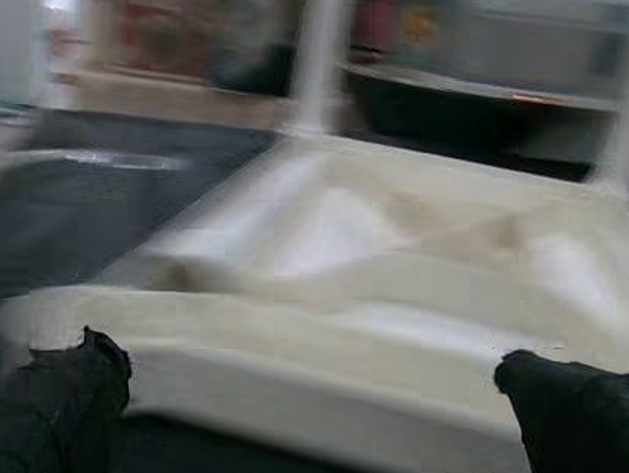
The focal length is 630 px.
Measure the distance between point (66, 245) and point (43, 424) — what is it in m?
0.361

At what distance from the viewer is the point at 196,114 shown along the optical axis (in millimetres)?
1137

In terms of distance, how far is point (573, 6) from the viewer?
863 millimetres

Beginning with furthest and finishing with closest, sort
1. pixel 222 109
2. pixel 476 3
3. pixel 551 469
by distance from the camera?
1. pixel 222 109
2. pixel 476 3
3. pixel 551 469

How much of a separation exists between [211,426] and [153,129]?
1.852 feet

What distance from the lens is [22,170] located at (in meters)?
0.533

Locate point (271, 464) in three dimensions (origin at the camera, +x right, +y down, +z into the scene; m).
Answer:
(-0.017, 0.092, 0.247)

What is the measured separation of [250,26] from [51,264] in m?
0.835

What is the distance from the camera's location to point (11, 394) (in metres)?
0.077

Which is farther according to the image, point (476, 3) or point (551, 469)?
point (476, 3)

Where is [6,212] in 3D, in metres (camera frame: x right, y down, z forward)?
(-0.224, -0.018, 0.443)

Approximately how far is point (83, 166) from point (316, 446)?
0.423 meters

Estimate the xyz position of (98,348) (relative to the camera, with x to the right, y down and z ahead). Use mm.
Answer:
(-33, 17, 93)

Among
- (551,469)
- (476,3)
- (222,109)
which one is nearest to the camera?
(551,469)

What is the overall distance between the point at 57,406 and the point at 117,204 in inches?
17.28

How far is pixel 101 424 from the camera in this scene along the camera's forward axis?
8.8cm

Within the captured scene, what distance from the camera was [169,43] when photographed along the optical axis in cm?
111.2

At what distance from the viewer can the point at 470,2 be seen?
84.7 cm

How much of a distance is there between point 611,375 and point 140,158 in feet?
1.931

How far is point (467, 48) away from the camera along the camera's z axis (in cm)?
85.9

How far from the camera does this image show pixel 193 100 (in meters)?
1.127
